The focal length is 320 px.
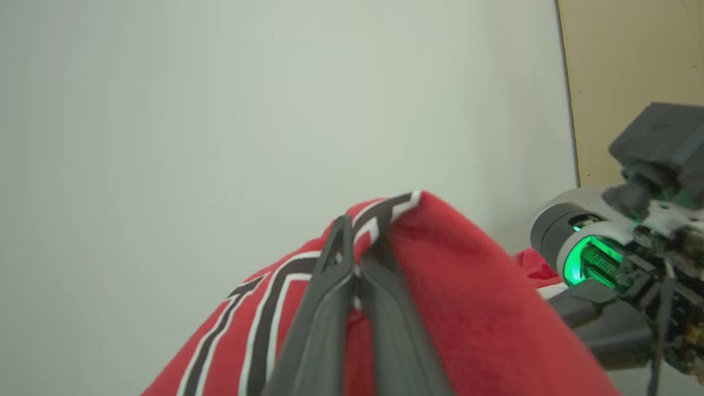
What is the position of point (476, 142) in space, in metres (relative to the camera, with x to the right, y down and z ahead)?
(0.382, -0.171, 0.951)

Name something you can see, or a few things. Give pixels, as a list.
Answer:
- jersey (465, 291)

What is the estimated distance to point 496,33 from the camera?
0.969 m

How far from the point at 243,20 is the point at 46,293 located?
0.664 metres

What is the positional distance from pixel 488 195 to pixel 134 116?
100.1cm

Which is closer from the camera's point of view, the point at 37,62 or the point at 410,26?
the point at 37,62

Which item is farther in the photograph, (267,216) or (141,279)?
(267,216)

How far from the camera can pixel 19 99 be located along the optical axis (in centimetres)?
52.2

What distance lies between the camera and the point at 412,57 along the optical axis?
3.057ft

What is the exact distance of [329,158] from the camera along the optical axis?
81.4 centimetres

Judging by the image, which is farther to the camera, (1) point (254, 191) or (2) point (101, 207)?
(1) point (254, 191)

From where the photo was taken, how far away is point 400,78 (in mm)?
916

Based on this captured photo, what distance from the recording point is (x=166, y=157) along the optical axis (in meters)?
0.637

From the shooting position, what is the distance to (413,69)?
3.054ft

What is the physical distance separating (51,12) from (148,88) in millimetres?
189

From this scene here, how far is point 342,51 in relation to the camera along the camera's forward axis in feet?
2.717

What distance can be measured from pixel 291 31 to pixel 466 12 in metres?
0.535

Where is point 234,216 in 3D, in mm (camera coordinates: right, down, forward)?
(-257, 40, 702)
